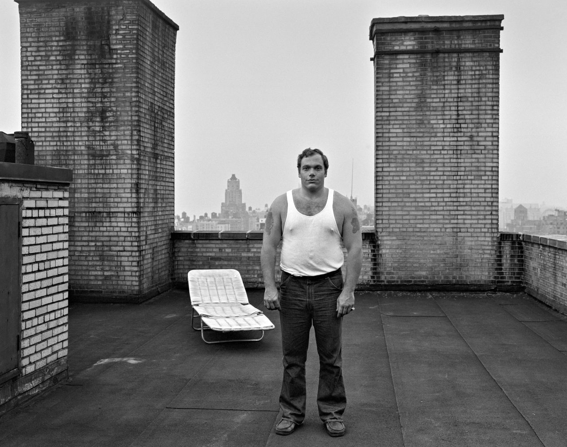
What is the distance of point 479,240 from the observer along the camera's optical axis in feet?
33.2

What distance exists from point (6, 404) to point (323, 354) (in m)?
2.50

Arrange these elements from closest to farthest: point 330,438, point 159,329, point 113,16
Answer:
point 330,438, point 159,329, point 113,16

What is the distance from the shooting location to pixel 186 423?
13.9 ft

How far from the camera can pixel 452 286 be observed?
10102 mm

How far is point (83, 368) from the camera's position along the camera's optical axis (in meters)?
5.64

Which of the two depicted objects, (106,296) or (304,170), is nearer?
(304,170)

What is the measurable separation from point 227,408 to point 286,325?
0.95 meters

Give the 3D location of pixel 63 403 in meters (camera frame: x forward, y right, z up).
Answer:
(4.66, -1.80, -1.47)

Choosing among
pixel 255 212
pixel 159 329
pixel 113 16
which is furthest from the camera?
pixel 255 212

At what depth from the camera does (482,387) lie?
5.02 m

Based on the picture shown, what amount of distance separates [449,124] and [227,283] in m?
4.88

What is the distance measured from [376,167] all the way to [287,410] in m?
6.73

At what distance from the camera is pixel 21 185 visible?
4.66 meters

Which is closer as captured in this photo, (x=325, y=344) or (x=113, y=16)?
(x=325, y=344)

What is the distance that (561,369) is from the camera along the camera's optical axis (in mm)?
5562

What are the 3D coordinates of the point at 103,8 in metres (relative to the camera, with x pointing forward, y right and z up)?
(9.03, -2.85, 3.41)

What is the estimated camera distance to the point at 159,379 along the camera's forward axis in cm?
531

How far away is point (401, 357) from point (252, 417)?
2.22m

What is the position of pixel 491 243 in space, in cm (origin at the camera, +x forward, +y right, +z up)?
(1012, 369, -35)

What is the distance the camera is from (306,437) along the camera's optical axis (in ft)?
13.1

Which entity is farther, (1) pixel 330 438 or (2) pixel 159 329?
(2) pixel 159 329

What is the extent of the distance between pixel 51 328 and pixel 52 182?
1305 mm
